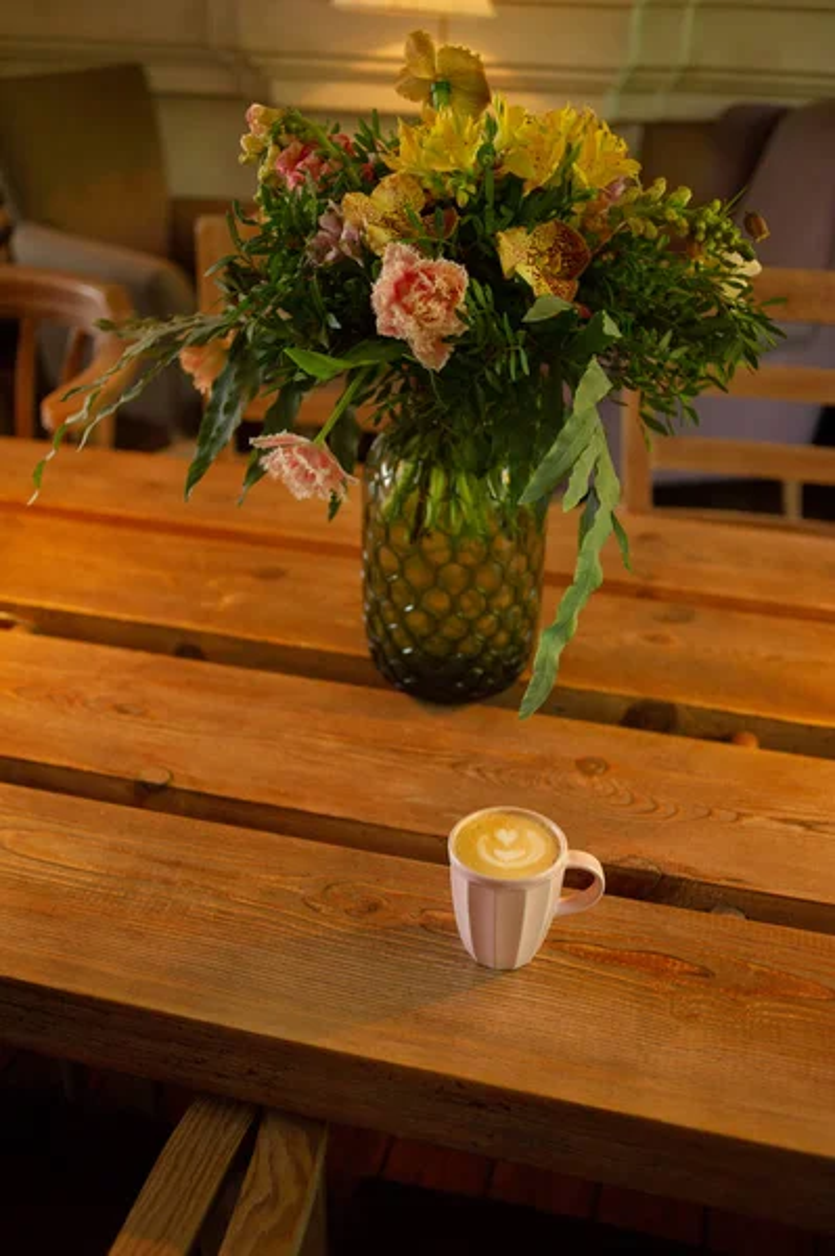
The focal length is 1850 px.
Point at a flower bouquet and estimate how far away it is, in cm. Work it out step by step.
Pixel: (457, 352)
Edge pixels: (432, 698), (476, 57)
Size in the image = √((476 - 432)² + (698 - 57)²) = 643 px
Real size ≈ 46.6 cm
Depth = focal length × real size / size in the image = 1850 × 46.6 / 643 = 134.1 cm
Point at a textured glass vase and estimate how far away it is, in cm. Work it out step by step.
Pixel: (448, 578)
Edge pixels: (388, 438), (474, 700)
Size in the image = √((474 - 388)² + (700 - 438)²) = 276 px
Real size ≈ 22.4 cm
Depth = focal length × real size / size in the image = 1850 × 22.4 / 276 = 150.1 cm
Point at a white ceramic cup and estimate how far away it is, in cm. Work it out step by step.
Pixel: (517, 899)
Edge pixels: (461, 936), (584, 853)
Size in the image = √((584 - 461)² + (936 - 853)²) = 148 px
Real size ≈ 9.9 cm
Depth = focal length × real size / size in the image = 1850 × 9.9 / 148 = 123.8 cm
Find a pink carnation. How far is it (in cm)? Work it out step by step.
Pixel: (419, 302)
Edge pixels: (400, 245), (440, 367)
Size in the image = √((440 - 400)² + (367 - 245)²) = 128 px
Real size ≈ 8.6 cm
Depth = focal length × real size / size in the image = 1850 × 8.6 / 128 = 124.3 cm
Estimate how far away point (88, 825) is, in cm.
139.3
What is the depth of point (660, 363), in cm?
135.6
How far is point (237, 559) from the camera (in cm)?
184.4
